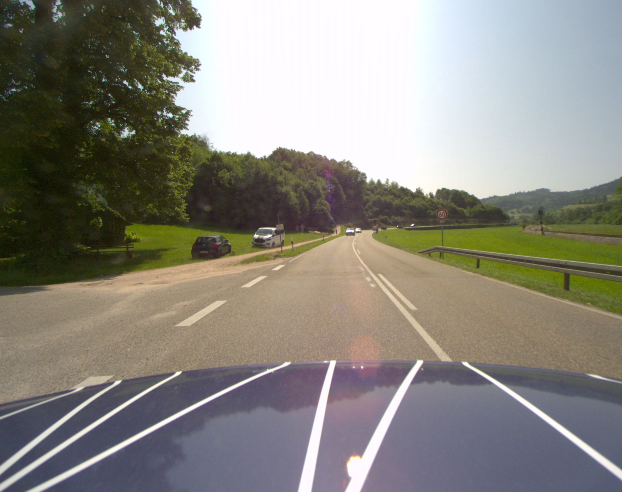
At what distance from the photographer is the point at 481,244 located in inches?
1054

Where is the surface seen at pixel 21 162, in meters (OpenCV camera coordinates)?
(-13.47, -3.93, 13.14)

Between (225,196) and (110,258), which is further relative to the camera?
(225,196)

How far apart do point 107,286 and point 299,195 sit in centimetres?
5987

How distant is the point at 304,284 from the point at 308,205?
60.3 metres

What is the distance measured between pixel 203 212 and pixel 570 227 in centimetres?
7633

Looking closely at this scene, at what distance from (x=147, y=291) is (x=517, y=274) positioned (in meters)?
14.4

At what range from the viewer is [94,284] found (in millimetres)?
9916

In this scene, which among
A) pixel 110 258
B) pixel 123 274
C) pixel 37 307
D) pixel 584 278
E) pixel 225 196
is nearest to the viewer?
pixel 584 278

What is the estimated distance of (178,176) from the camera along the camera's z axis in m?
19.2

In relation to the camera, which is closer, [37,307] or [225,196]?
[37,307]

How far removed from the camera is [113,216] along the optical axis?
25.2m

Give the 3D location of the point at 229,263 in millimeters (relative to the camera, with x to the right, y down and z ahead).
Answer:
(-4491, 926, 14958)

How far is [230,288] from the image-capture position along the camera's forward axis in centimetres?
828

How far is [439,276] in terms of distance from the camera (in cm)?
886

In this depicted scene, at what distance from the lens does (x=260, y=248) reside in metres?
24.2

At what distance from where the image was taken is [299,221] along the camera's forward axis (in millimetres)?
65360

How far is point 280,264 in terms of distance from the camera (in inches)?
548

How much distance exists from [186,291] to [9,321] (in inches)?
132

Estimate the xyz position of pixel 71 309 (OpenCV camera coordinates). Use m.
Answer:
(-5.60, 1.48, 6.71)

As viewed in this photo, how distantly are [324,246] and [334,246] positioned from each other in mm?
1987

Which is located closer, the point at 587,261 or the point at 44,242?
the point at 587,261

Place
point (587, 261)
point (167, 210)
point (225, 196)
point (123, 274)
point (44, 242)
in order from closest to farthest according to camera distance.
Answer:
point (123, 274) → point (587, 261) → point (44, 242) → point (167, 210) → point (225, 196)
